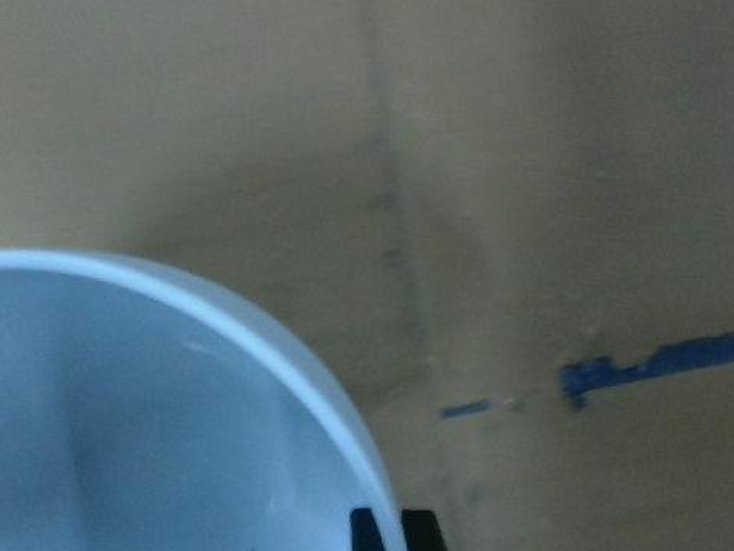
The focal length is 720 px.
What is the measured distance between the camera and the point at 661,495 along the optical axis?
0.246 metres

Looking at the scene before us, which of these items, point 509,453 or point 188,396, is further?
point 509,453

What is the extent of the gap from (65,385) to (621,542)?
0.188 m

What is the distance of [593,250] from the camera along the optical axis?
241mm

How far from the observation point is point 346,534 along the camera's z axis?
0.169 meters

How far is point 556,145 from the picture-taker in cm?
23.9

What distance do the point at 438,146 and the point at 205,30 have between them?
85 mm

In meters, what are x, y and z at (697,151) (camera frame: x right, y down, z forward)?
(0.110, -0.041, 0.241)

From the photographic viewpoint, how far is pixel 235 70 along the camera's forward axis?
0.235 metres

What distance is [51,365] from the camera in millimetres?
166

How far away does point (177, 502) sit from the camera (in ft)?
0.590

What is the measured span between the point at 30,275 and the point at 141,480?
0.198 feet

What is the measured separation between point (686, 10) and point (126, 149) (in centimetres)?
19.0

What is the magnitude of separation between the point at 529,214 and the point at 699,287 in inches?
2.45

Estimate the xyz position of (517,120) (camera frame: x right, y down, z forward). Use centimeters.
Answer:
(5.0, -5.1, 23.8)

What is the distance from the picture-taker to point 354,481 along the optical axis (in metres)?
0.170

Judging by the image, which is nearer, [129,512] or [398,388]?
[129,512]

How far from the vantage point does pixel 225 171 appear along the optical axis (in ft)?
0.776

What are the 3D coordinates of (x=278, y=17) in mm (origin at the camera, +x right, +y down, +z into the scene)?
(-29, -84, 234)

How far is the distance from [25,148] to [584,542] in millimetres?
230
